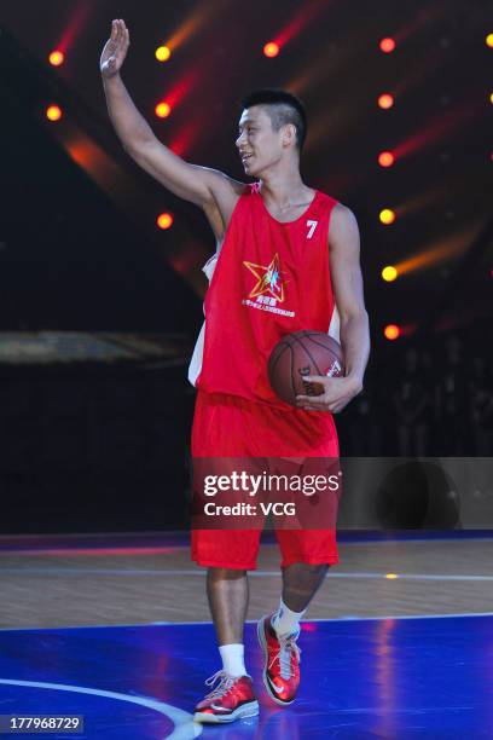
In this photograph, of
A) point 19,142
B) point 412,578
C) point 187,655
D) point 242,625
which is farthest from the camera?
point 19,142

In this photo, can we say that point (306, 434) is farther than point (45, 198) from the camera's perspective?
No

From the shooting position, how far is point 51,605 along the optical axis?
7.77 m

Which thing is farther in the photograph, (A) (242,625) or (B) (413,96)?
(B) (413,96)

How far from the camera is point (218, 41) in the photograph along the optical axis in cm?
1273

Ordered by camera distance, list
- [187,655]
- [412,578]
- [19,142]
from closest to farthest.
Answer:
[187,655], [412,578], [19,142]

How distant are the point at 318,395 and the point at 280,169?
84 cm

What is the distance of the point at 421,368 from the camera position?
13211mm

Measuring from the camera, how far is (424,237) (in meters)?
13.1

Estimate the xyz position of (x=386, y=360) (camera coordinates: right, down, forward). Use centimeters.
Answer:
(119, -8, 1307)

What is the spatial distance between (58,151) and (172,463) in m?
2.89

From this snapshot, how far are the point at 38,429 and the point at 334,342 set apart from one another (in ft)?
28.7

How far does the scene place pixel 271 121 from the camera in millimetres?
5160

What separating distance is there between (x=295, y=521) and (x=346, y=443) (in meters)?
8.14

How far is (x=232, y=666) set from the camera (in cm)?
495

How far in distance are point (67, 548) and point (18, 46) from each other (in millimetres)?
4024

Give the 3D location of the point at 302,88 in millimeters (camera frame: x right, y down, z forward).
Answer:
(471, -2354, 12859)

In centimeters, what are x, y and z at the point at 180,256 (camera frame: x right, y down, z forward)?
(-55, -95, 1287)

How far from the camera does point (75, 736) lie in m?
4.35

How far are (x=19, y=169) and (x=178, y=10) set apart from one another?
1.84 meters

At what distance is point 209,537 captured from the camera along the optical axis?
498 centimetres

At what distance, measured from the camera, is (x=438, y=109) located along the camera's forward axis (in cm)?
1313

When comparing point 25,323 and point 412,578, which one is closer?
point 412,578
